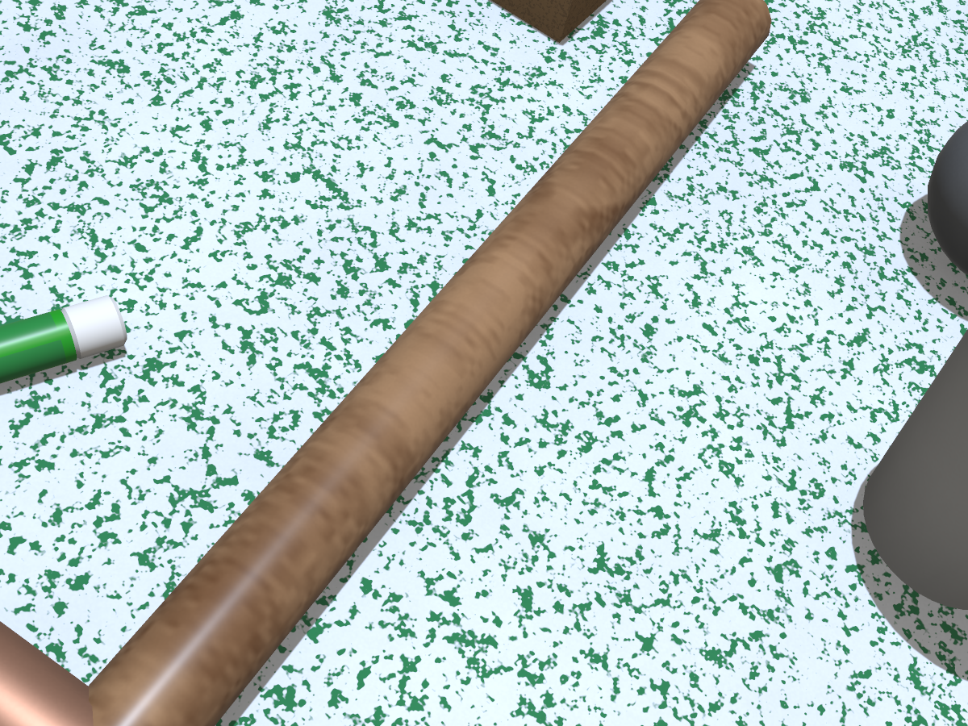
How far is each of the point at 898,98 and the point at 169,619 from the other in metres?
0.300

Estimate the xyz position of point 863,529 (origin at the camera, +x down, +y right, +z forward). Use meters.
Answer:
(0.043, 0.098, 0.327)

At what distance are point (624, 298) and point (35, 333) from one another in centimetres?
15.6

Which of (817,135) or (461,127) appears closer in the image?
(461,127)

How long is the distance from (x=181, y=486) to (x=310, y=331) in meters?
0.055

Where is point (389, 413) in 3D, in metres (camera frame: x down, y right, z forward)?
(0.012, -0.022, 0.290)

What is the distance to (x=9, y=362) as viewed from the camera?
296 millimetres

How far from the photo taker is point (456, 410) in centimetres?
30.2

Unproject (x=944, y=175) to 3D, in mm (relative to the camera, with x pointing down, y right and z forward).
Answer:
(-54, 131, 363)

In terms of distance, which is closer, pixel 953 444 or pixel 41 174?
pixel 953 444

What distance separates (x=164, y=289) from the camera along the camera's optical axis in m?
0.328

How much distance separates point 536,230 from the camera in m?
0.329

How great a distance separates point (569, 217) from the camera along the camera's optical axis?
334mm

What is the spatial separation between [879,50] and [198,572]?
0.303m

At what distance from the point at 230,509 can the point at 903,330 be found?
0.654 ft

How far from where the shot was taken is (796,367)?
13.90 inches

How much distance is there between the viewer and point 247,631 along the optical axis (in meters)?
0.257

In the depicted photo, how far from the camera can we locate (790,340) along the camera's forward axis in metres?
0.358

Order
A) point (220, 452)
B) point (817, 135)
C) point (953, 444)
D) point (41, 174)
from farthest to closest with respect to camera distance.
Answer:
point (817, 135) → point (41, 174) → point (220, 452) → point (953, 444)

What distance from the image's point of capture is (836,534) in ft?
1.065

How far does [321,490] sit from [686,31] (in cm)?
19.7

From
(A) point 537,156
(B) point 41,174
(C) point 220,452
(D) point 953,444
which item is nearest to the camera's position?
(D) point 953,444
